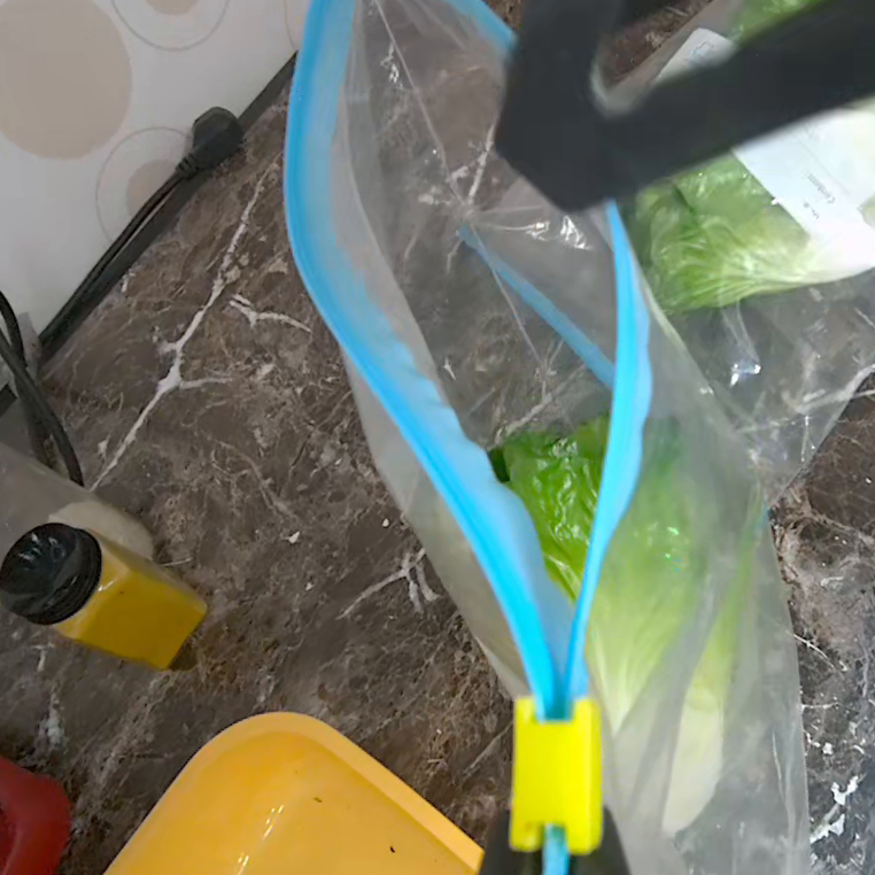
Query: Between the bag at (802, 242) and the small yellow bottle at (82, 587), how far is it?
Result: 0.401 m.
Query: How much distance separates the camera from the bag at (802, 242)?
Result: 0.429 m.
